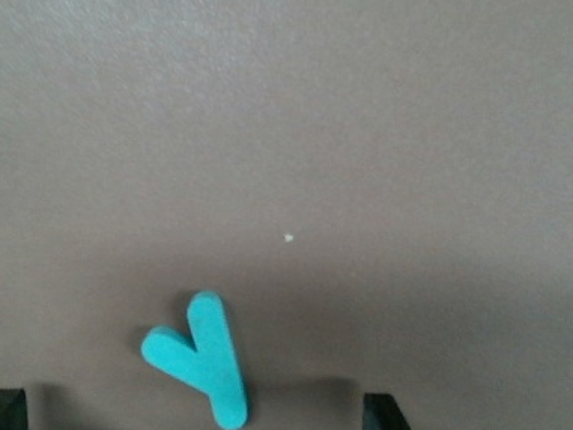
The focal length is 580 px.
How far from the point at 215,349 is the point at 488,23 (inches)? Roughly 4.2in in a straight line.
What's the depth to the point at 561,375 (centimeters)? I'd estimate 15.7cm.
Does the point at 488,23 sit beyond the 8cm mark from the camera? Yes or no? Yes.
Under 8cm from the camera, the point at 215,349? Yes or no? No.
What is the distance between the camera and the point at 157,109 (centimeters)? Looks like 14.8cm.
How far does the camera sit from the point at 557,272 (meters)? 0.155m or so.
